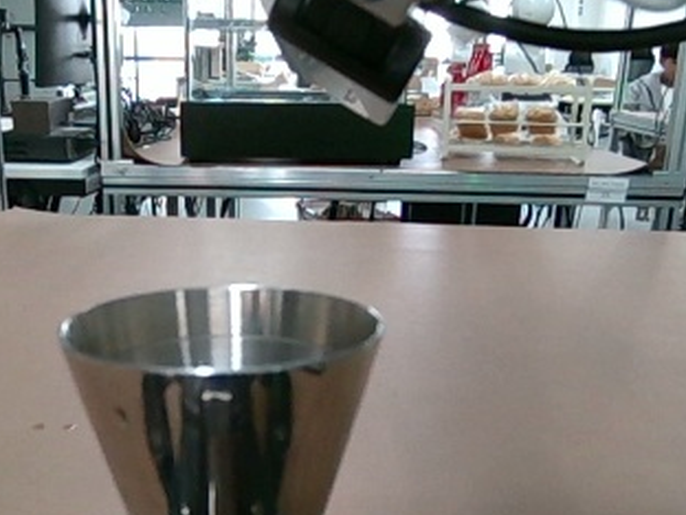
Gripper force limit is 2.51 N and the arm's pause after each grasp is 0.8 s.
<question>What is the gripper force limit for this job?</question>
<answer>2.51 N</answer>
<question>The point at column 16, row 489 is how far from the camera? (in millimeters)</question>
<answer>approximately 422 millimetres</answer>
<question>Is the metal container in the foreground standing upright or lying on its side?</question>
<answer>It is standing upright.</answer>
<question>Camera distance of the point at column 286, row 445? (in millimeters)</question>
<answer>approximately 112 millimetres</answer>
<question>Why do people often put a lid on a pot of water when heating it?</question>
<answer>A lid traps heat, so the water boils sooner.</answer>
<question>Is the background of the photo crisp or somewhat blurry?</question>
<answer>Somewhat blurry</answer>
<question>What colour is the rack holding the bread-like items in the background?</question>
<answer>The rack is white.</answer>
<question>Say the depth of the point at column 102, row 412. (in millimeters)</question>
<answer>approximately 113 millimetres</answer>
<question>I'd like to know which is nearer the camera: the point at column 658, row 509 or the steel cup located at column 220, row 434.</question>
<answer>the steel cup located at column 220, row 434</answer>
